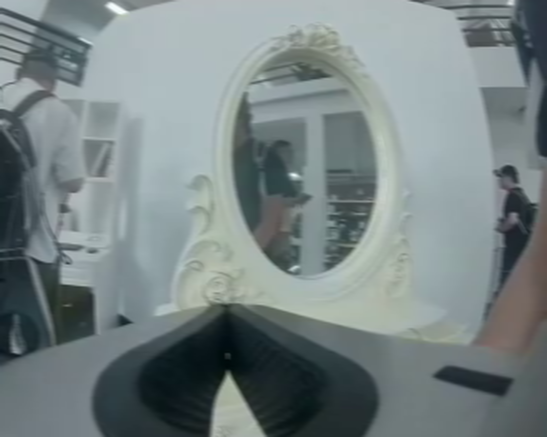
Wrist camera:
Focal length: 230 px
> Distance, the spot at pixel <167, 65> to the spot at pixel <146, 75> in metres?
0.31
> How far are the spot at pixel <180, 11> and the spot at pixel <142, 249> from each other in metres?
2.37
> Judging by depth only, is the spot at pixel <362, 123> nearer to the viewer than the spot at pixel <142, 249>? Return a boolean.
True
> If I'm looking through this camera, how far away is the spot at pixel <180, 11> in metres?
1.69
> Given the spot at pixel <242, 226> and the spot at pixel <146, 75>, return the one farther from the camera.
spot at pixel <146, 75>
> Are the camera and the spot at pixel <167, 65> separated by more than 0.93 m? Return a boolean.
True
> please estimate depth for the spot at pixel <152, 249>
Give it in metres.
1.68
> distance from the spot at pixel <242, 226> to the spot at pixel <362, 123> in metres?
0.57
